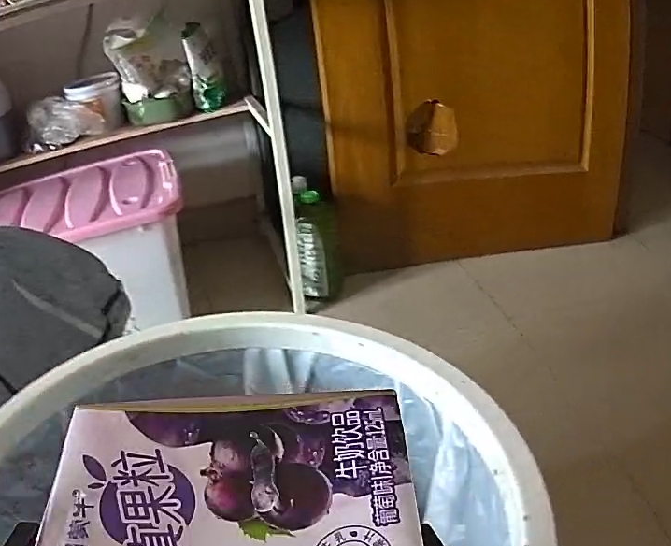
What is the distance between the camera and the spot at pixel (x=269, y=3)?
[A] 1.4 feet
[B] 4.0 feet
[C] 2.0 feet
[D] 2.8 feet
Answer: B
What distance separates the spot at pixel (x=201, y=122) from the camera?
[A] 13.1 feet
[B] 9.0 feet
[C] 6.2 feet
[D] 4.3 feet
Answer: D
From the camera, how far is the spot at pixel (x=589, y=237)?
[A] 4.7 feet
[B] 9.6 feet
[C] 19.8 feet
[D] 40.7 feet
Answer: A
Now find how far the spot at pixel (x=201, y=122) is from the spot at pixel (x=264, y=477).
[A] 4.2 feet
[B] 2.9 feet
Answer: A
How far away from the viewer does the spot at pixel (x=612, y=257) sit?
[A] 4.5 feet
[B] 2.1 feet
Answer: A
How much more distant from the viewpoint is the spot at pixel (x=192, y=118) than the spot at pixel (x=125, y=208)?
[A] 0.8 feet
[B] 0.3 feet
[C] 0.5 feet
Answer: A
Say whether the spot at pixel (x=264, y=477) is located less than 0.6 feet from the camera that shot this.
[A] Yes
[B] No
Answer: A
